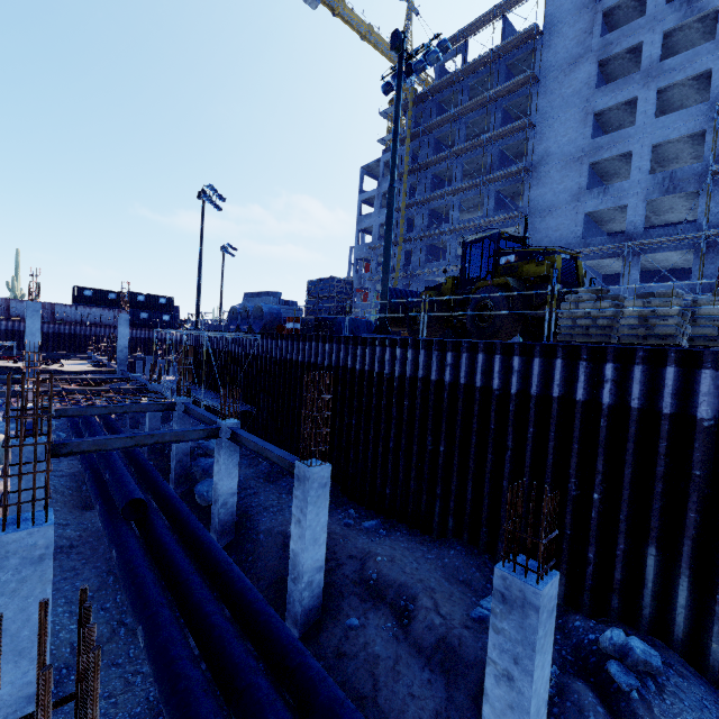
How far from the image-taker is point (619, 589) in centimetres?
746

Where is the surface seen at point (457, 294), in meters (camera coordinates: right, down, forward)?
(4.04, -2.66, 14.79)

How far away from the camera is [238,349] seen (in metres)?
21.7

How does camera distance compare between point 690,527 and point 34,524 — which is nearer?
point 34,524

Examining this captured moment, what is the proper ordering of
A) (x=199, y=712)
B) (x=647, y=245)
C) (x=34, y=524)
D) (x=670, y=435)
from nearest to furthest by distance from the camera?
(x=34, y=524)
(x=199, y=712)
(x=670, y=435)
(x=647, y=245)

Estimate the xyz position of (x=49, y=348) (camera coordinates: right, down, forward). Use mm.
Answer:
(-36697, -1265, 42625)

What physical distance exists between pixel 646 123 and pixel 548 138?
23.2 ft

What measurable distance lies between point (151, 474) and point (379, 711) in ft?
38.8

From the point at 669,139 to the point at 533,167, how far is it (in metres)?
9.51

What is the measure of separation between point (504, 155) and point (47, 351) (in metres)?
55.7

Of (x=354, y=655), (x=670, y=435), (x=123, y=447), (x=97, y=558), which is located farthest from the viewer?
(x=97, y=558)

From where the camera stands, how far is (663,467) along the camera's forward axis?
6.99m

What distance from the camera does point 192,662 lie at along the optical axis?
6.27 m

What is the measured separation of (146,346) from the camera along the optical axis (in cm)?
4947

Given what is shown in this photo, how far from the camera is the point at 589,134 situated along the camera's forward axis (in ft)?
95.8

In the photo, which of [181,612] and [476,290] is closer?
[181,612]

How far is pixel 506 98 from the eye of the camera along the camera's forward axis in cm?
3450

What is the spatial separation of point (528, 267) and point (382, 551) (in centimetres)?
977

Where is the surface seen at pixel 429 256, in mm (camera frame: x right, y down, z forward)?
(7520, -11009, 38500)

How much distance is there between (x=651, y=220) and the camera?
31.2 metres

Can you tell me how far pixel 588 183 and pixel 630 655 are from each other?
114 feet

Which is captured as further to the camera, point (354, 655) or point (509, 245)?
point (509, 245)

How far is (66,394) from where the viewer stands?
1711 centimetres
